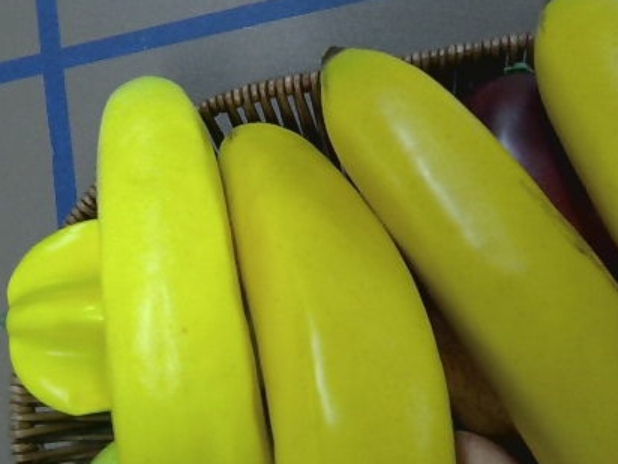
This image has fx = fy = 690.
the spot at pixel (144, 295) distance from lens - 15.9 centimeters
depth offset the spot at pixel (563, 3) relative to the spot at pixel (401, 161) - 2.7 centimeters
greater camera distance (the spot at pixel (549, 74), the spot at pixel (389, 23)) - the spot at pixel (389, 23)
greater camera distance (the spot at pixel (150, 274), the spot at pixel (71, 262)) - the spot at pixel (71, 262)
